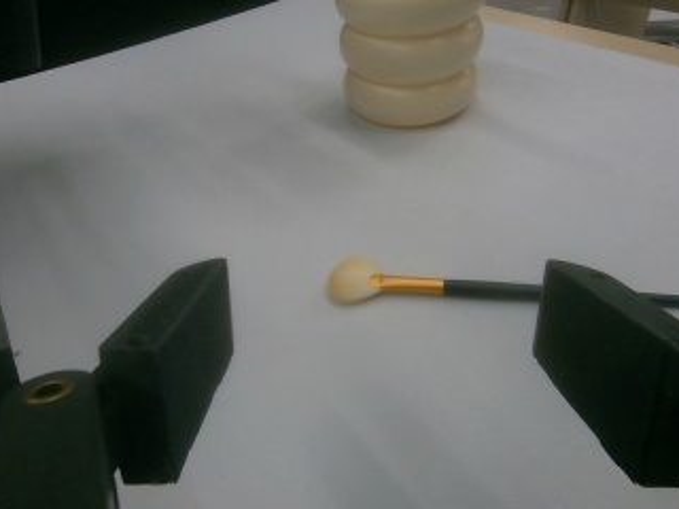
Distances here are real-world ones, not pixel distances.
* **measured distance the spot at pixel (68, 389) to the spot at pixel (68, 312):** 8.1 in
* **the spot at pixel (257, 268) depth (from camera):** 9.9 in
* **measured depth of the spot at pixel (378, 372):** 7.8 in
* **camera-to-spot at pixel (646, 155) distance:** 11.5 in
